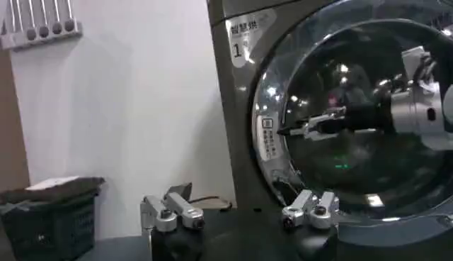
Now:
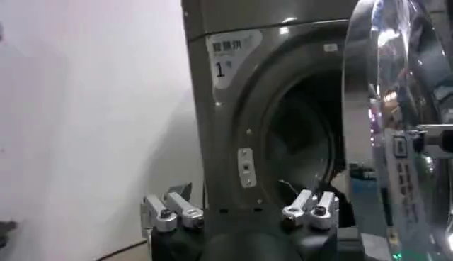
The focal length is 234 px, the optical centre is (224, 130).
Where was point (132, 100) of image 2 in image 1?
[182, 78]
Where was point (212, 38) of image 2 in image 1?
[230, 22]
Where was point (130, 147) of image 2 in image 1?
[182, 120]
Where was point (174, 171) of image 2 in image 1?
[220, 141]
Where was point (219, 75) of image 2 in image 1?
[236, 55]
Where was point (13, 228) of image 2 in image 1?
[103, 181]
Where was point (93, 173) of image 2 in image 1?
[154, 142]
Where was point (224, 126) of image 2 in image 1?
[242, 100]
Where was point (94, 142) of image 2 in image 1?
[154, 116]
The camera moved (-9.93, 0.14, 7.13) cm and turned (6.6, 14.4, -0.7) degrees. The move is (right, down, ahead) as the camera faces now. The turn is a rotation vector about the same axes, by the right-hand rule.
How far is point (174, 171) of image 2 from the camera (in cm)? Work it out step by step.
Match in image 1: (220, 141)
Lens distortion: small
Without the rotation = (220, 141) rotated by (-6.6, -14.4, 0.7) degrees = (159, 169)
Shift in x = 159 - 174 = -15 px
Pixels from centre = 159 - 224 = -65 px
Depth = (focal length * move right - pixels from centre * move ahead) / shift = (234 * (-9.93) - (-65) * 7.13) / (-15) = (-2323.62 - (-463.45)) / (-15) = -1860.17 / (-15) = 124.0 cm
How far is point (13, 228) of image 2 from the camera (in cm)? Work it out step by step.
Match in image 1: (103, 181)
Lens distortion: small
Without the rotation = (103, 181) rotated by (-6.6, -14.4, 0.7) degrees = (7, 221)
Shift in y = 221 - 228 = -7 px, too small to triangulate
Depth: about 118.3 cm
